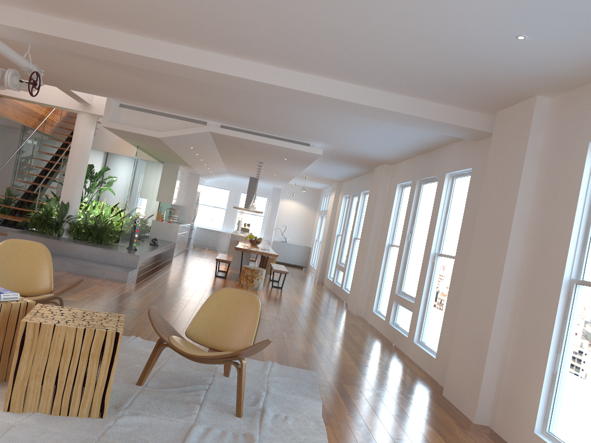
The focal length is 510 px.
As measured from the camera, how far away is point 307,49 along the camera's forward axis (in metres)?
4.28

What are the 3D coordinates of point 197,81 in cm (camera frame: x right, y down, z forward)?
(-110, -156, 572)

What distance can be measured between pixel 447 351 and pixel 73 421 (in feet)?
12.3

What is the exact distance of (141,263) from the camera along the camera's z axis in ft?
33.6

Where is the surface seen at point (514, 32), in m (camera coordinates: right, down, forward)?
(1.38, -1.20, 3.23)

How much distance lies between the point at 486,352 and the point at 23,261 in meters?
4.09

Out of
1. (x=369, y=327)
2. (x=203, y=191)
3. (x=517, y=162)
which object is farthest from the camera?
(x=203, y=191)

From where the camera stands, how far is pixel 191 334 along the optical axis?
3936mm

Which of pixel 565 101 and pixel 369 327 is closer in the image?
pixel 565 101

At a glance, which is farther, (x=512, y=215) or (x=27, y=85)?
(x=27, y=85)

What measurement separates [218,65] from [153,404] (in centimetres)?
309

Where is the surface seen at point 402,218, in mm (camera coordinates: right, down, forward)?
(1705, -51, 8151)

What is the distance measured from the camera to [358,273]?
9312mm

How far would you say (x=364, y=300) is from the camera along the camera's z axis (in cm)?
899

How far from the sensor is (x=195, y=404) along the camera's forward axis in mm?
3461

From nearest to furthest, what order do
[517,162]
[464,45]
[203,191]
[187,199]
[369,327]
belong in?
[464,45] → [517,162] → [369,327] → [187,199] → [203,191]

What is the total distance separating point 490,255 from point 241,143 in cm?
515

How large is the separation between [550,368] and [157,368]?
2.95 meters

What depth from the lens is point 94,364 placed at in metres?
2.97

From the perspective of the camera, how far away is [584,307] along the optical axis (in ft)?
11.5

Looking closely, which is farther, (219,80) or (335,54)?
(219,80)

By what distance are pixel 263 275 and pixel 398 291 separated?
3.13 metres

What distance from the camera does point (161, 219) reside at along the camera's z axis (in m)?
12.9
